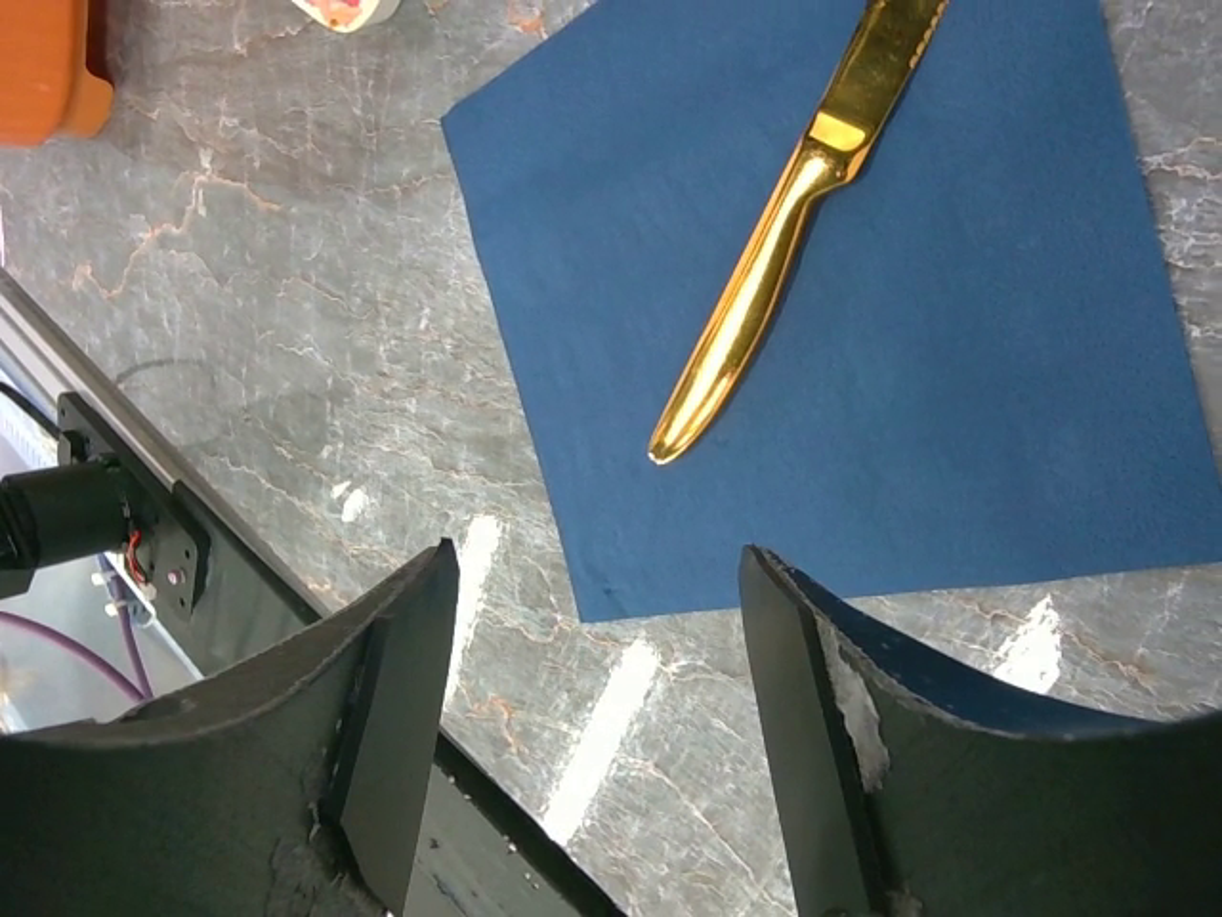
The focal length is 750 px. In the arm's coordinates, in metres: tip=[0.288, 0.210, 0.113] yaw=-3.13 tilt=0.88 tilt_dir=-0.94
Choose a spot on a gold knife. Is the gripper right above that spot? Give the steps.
Gold knife: at (892, 33)
Going straight down, the gripper lands at: (789, 476)
Gap right in the picture ≈ 0.026 m
Gap up in the picture ≈ 0.119 m
Picture right, in the arm's axes = (cos(yaw), sin(yaw)) = (cos(-3.13), sin(-3.13)) = (-1.000, -0.012)
Picture up, in the arm's axes = (-sin(yaw), cos(yaw)) = (0.012, -1.000)
Move = gap right · picture right + gap up · picture up = 0.026 · (-1.000, -0.012) + 0.119 · (0.012, -1.000) = (-0.025, -0.119) m
New position = tip + move = (0.288, 0.210) + (-0.025, -0.119) = (0.263, 0.091) m
Distance to move = √((-0.025)² + (-0.119)²) = 0.122 m
Lined up (within 0.02 m)? 0.122 ≥ 0.02, so no
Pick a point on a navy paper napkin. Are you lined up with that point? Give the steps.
Navy paper napkin: at (965, 409)
Going straight down, the gripper lands at: (789, 476)
Gap right in the picture ≈ 0.048 m
Gap up in the picture ≈ 0.023 m
Picture right, in the arm's axes = (cos(yaw), sin(yaw)) = (cos(-3.13), sin(-3.13)) = (-1.000, -0.012)
Picture up, in the arm's axes = (-sin(yaw), cos(yaw)) = (0.012, -1.000)
Move = gap right · picture right + gap up · picture up = 0.048 · (-1.000, -0.012) + 0.023 · (0.012, -1.000) = (-0.048, -0.024) m
New position = tip + move = (0.288, 0.210) + (-0.048, -0.024) = (0.240, 0.186) m
Distance to move = √((-0.048)² + (-0.024)²) = 0.054 m
Lined up (within 0.02 m)? 0.054 ≥ 0.02, so no
